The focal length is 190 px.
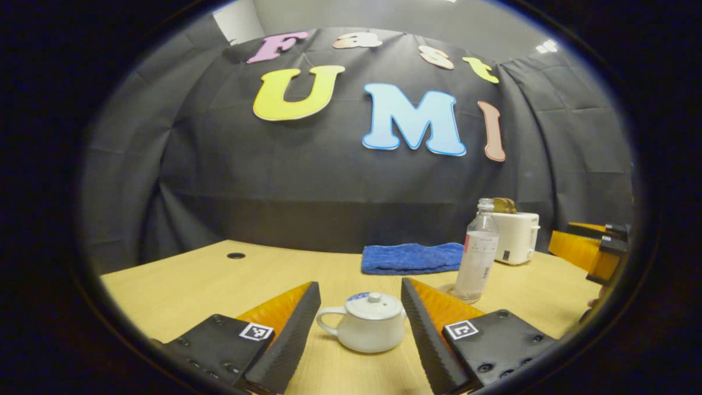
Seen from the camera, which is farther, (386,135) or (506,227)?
(386,135)

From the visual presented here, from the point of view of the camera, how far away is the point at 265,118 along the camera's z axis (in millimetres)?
604

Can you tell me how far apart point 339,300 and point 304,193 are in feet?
1.323

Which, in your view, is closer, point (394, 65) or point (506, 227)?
point (506, 227)

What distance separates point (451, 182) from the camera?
1.964ft

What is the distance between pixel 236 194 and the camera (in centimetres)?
59.8

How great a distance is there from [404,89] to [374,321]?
0.825 meters

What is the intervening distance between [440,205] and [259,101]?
33.44 inches

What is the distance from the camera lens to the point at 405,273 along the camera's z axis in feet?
1.395

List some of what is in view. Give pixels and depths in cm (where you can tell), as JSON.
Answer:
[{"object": "folded blue towel", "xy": [411, 259], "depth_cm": 46.2}, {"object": "tabletop", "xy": [189, 290]}, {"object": "bottle", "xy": [477, 258], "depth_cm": 25.4}, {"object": "small white teapot", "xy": [365, 329], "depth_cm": 15.7}]

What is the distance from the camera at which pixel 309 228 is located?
1.984ft

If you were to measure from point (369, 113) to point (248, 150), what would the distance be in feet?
1.546

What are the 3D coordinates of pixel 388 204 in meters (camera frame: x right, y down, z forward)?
(0.121, 0.027, 0.597)

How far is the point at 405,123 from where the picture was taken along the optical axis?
607mm

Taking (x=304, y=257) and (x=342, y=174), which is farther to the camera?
(x=342, y=174)

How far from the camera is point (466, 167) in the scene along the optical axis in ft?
1.976

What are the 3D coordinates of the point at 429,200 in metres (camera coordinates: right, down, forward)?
(0.267, 0.009, 0.597)

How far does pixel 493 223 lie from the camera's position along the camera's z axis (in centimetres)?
26.1
